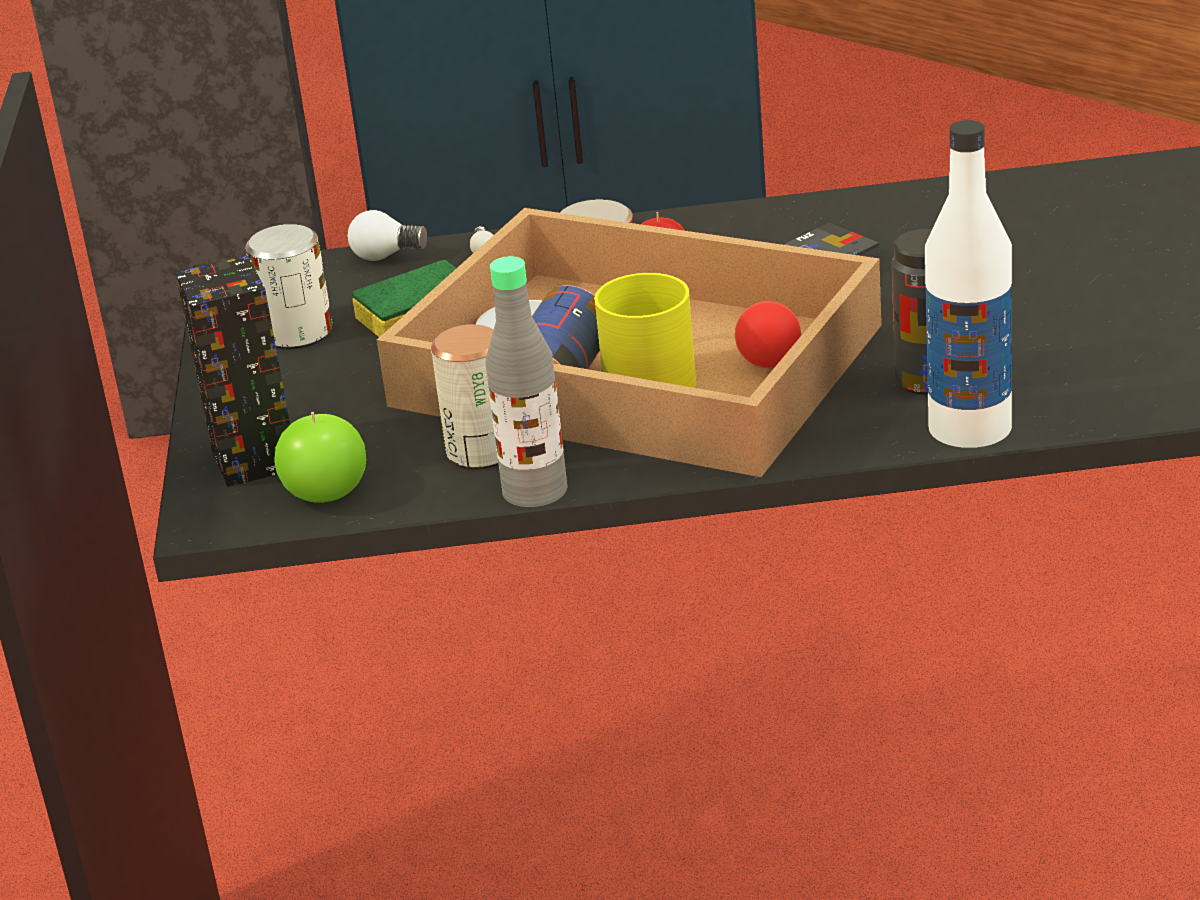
The depth at the point at (455,320) is 2.4m.
Relative to the camera, the bottle seen at (523,395) sits at a depth of 2.1m.
The depth at the point at (456,463) is 2.2m.
Of the point at (465,234) and the mug seen at (646,328), the one sitting further away is the point at (465,234).
